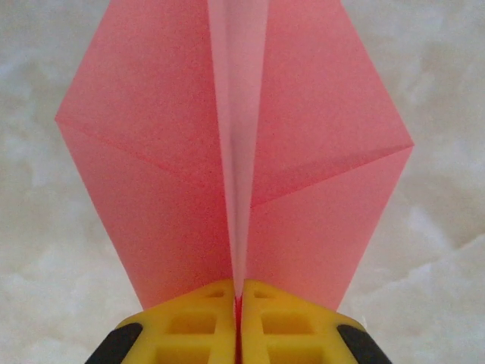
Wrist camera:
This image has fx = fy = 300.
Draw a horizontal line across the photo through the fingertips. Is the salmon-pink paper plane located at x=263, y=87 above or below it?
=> above
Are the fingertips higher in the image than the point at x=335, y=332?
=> yes
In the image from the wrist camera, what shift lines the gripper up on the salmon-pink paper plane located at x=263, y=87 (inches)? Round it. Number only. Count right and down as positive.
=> [0, -2]
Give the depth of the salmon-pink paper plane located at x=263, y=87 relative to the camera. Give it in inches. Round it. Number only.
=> 5
